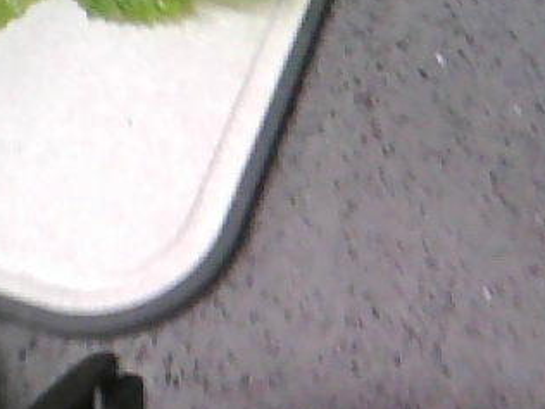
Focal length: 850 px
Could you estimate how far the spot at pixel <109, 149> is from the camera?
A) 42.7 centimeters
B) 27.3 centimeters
B) 27.3 centimeters
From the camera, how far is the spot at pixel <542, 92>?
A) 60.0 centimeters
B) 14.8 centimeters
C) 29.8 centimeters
C) 29.8 centimeters
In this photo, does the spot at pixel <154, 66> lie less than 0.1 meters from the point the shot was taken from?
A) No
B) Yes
A) No
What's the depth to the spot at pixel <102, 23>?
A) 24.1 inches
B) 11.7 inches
B) 11.7 inches
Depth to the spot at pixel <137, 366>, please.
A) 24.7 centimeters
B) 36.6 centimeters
A) 24.7 centimeters
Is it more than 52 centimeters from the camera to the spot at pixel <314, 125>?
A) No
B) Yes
A) No
